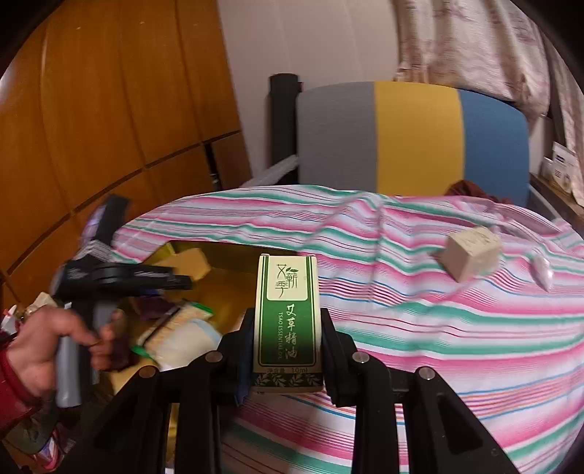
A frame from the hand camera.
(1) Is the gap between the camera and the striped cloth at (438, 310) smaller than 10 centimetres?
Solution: no
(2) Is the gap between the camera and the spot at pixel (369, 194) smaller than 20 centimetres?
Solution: no
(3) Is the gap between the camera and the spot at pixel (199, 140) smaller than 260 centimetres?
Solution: yes
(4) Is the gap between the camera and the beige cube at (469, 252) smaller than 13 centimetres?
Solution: no
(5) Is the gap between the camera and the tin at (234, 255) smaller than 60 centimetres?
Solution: yes
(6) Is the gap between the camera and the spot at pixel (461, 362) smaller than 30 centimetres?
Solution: yes
